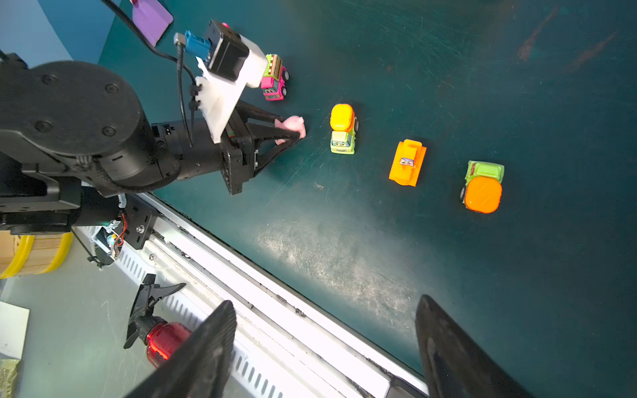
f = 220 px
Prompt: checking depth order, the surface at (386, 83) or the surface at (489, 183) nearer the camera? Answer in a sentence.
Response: In the depth comparison of the surface at (386, 83) and the surface at (489, 183), the closer one is the surface at (489, 183).

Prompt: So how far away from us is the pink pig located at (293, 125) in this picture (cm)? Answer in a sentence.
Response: The depth of the pink pig located at (293, 125) is 29.2 centimetres.

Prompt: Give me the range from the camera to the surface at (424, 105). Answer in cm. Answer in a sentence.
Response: The estimated depth of the surface at (424, 105) from the camera is 26.0 centimetres.

